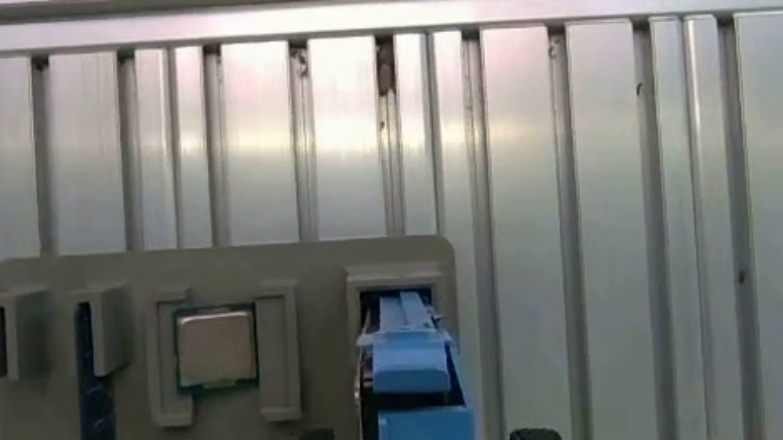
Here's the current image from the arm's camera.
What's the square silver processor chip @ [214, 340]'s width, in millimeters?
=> roughly 32 millimeters
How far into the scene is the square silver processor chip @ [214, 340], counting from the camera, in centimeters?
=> roughly 28.4 centimeters
